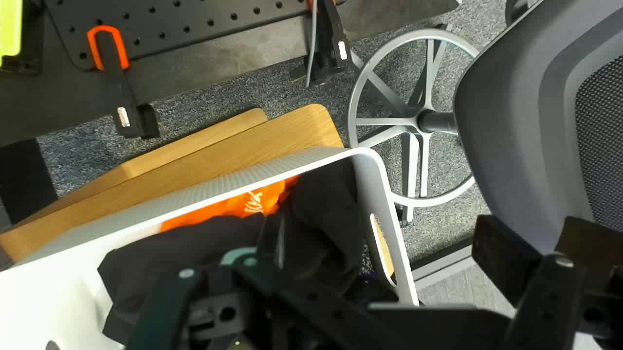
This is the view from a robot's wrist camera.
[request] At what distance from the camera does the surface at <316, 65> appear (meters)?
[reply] 0.438 m
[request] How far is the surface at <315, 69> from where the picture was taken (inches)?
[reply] 17.4 in
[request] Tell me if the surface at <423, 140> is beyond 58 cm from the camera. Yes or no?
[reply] Yes
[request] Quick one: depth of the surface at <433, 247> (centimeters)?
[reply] 148.4 cm
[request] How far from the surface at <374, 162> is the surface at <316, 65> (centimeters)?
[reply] 15.3 cm
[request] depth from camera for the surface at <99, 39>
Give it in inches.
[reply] 13.7 in
